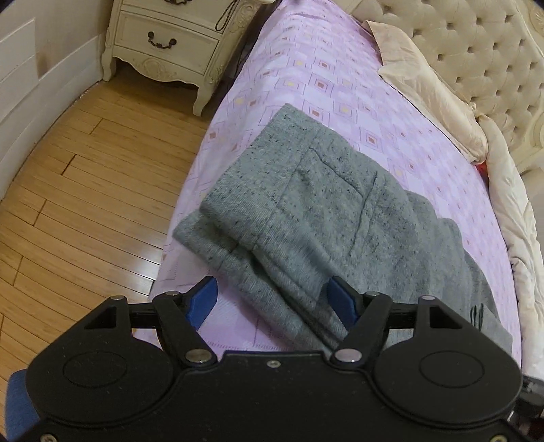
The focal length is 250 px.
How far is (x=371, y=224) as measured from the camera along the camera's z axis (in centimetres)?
20.1

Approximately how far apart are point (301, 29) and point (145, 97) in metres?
0.66

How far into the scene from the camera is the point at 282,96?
0.878ft

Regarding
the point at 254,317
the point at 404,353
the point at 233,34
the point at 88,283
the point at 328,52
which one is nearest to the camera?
the point at 404,353

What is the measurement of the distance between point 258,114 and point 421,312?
23.9cm

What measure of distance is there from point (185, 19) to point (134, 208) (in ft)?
1.91

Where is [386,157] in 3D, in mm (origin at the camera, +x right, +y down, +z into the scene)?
(140, -85, 297)

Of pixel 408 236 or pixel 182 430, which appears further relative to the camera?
pixel 408 236

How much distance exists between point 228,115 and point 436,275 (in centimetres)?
32.4

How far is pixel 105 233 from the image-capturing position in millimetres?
552

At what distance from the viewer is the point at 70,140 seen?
0.58 m

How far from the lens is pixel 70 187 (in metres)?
0.54

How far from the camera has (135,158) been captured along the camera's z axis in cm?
67.2

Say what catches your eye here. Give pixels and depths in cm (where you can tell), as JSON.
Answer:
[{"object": "wooden floor", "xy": [78, 190], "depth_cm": 55.0}, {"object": "purple-patterned bedsheet", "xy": [306, 68], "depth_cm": 32.0}, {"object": "cream duvet", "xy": [516, 217]}, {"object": "grey speckled pants", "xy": [326, 211], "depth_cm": 18.2}]

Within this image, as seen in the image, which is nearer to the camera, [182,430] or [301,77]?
[182,430]

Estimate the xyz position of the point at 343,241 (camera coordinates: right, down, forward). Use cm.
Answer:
(4.7, 1.2, 17.9)

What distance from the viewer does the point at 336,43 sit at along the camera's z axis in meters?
0.47

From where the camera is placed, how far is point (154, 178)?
0.68m
